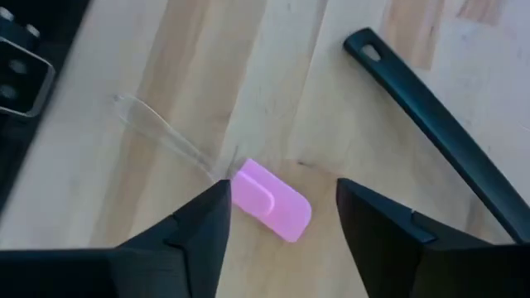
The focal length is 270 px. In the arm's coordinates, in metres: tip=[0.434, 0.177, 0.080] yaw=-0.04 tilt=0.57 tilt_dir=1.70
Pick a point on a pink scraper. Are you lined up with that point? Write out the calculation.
Pink scraper: pixel (272, 201)
Spot straight below the gripper: (291, 197)
Error right in the picture ~ -0.013 m
Error up in the picture ~ -0.004 m
Picture right, in the arm's axes = (cos(yaw), sin(yaw)) = (cos(-0.04), sin(-0.04)) = (0.999, -0.040)
Picture up, in the arm's axes = (-sin(yaw), cos(yaw)) = (0.040, 0.999)
Move = error right * picture right + error up * picture up = -0.013 * (0.999, -0.040) + (-0.004) * (0.040, 0.999) = (-0.013, -0.003) m
Goal = tip + move = (0.434, 0.177) + (-0.013, -0.003) = (0.421, 0.174) m
Length of the move = sqrt((-0.013)**2 + (-0.003)**2) = 0.013 m
Lined up (within 0.02 m)? 0.013 < 0.02, so yes
